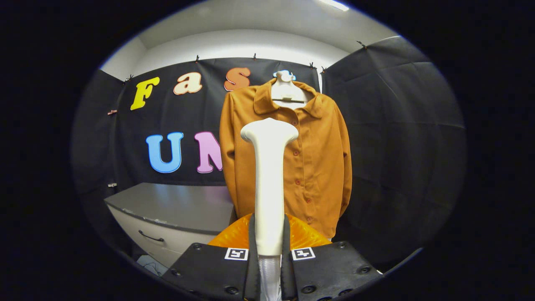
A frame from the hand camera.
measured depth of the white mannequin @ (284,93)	415 mm.
